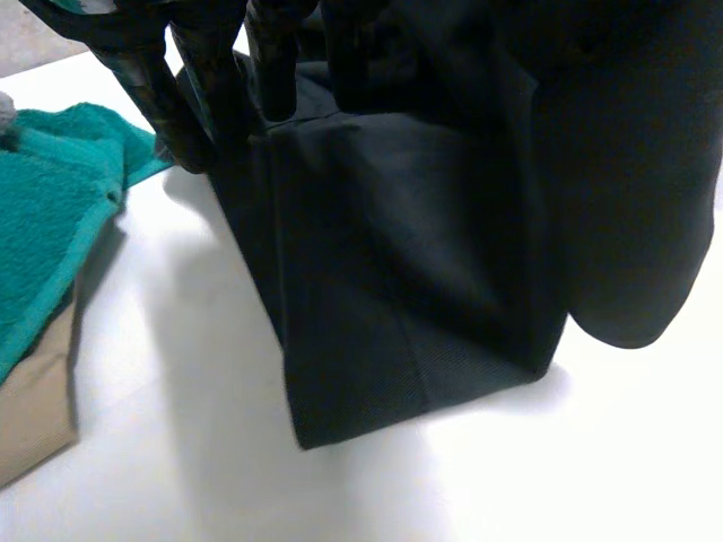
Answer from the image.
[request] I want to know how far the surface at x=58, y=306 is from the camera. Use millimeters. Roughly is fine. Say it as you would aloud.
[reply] One hundred fifty-four millimetres.
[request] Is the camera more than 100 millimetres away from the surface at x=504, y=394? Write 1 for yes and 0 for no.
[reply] 1
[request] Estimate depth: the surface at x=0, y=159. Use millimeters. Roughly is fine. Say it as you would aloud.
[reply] One hundred eighty-one millimetres.
